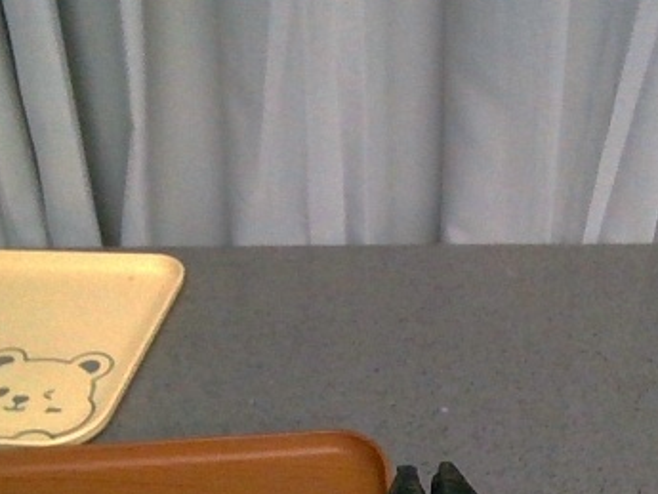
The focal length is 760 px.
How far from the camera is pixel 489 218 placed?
63.8 centimetres

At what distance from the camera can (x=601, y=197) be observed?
619 mm

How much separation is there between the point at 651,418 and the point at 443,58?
30.9cm

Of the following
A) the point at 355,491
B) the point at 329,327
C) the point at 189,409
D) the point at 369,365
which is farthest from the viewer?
the point at 329,327

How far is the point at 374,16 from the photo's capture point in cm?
58.8

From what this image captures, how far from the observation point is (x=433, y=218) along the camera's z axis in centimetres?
67.1

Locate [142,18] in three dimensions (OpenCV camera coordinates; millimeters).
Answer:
(-137, -168, 585)

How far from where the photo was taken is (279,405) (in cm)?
48.4

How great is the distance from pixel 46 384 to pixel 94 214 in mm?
209

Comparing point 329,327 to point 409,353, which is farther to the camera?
point 329,327

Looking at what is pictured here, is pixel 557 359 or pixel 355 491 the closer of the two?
pixel 355 491

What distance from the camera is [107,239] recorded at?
0.703 m

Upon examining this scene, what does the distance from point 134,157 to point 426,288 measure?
0.263 metres

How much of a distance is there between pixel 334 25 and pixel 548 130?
17.9 centimetres

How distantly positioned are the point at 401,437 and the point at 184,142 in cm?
32.6

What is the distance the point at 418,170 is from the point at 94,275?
0.285 m

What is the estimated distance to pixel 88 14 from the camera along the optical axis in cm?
60.2

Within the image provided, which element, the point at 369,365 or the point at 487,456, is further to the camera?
the point at 369,365

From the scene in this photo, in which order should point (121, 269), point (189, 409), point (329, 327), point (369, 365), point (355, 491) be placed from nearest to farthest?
point (355, 491) → point (189, 409) → point (369, 365) → point (329, 327) → point (121, 269)

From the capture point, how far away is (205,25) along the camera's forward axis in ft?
1.961

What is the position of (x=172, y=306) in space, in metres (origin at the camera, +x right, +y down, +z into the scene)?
(-0.121, 0.047, 0.594)

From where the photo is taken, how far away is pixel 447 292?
597 millimetres

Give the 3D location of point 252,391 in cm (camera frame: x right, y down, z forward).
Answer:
(-5.0, 9.6, 49.8)
